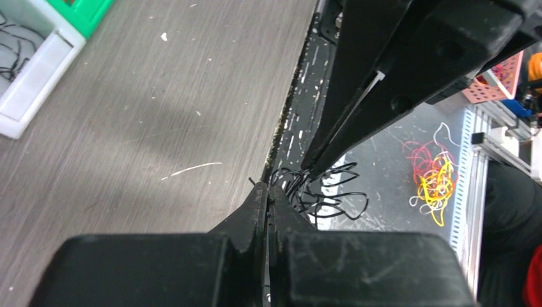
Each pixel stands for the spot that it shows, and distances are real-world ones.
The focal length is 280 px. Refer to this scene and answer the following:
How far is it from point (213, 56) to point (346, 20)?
0.31 meters

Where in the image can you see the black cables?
(323,195)

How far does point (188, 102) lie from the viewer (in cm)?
36.2

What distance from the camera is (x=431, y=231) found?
1.870ft

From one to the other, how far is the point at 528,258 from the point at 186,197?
964 millimetres

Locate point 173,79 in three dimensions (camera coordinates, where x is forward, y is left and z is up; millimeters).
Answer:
(356, 126, 98)

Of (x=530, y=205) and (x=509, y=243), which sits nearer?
(x=530, y=205)

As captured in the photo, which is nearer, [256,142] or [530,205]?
[256,142]

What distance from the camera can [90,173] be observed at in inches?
11.96

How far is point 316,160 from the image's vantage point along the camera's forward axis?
163 mm

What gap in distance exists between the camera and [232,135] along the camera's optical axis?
15.25 inches

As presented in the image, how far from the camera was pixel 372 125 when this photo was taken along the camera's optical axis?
0.13 meters

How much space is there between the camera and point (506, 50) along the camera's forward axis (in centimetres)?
10.7

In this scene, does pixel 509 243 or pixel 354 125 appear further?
pixel 509 243

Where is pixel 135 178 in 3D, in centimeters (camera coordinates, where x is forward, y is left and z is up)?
(32.4, 16.0, -2.7)

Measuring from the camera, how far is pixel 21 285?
0.27 meters

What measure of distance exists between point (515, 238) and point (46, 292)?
1.03 metres

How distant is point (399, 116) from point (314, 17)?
421 mm
